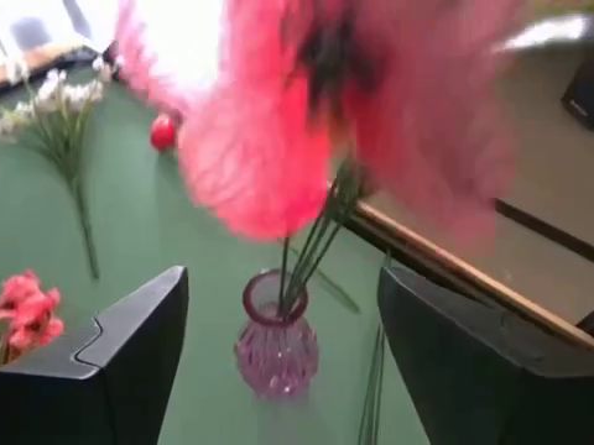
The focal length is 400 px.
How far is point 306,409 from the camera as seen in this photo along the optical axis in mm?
292

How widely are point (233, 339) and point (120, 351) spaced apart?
27.6 centimetres

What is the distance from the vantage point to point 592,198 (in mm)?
1685

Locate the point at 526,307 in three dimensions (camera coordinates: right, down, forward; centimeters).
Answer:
(18.5, 6.9, 34.6)

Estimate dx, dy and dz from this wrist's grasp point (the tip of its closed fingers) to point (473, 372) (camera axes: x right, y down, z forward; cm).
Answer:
(3.1, 0.8, -3.8)

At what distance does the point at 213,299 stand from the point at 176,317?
269 mm

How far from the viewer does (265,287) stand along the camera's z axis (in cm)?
24.1

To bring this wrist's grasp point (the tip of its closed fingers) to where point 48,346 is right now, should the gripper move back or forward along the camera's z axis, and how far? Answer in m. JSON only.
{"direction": "back", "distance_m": 0.049}

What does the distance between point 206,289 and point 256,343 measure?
0.371 ft

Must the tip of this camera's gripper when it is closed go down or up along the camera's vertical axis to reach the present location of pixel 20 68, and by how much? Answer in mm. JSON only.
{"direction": "up", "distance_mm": 272}

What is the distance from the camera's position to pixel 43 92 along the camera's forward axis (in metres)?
0.494

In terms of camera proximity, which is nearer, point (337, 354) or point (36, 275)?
point (337, 354)

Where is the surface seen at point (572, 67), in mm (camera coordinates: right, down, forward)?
(1533, -871, 2399)

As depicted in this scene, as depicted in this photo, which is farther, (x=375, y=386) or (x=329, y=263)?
(x=329, y=263)

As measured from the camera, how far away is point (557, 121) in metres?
2.037

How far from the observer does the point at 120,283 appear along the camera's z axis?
1.176 ft

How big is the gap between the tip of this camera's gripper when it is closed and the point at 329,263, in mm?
272

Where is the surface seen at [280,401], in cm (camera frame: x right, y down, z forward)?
(-1.3, 13.2, 29.6)

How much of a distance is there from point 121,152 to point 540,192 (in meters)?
1.698

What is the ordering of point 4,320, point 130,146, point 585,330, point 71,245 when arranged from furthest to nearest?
point 130,146 → point 71,245 → point 585,330 → point 4,320

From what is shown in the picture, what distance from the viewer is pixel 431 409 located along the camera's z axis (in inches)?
3.36

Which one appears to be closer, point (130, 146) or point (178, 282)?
point (178, 282)

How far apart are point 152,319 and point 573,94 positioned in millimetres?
2528

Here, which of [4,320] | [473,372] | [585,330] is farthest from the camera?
[585,330]

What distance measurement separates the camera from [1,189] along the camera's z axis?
0.436m

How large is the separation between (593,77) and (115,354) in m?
2.471

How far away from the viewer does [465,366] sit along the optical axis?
0.074 meters
